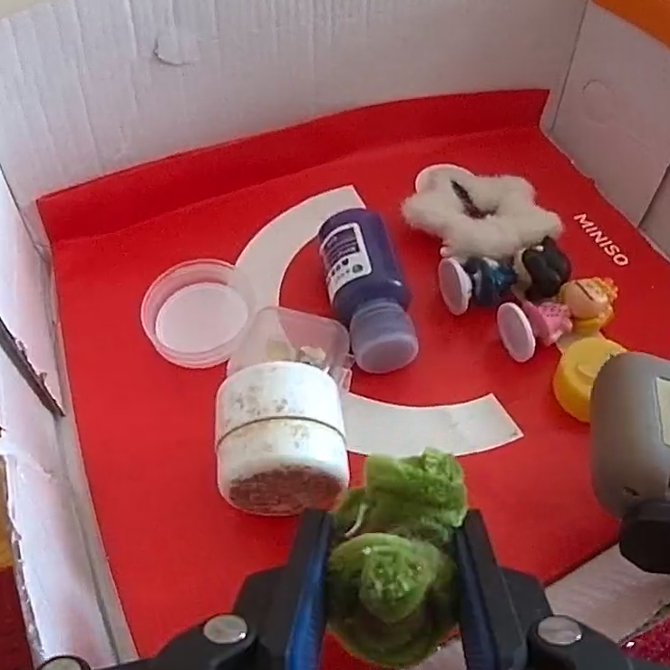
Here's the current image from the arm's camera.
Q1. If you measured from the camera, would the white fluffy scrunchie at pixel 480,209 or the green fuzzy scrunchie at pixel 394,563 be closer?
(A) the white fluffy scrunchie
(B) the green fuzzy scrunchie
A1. (B) the green fuzzy scrunchie

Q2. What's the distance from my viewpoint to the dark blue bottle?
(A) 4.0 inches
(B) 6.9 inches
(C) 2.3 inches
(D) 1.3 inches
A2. (B) 6.9 inches

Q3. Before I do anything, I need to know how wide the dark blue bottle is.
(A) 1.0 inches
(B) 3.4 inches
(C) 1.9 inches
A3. (A) 1.0 inches

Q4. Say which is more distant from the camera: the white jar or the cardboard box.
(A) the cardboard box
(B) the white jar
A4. (A) the cardboard box

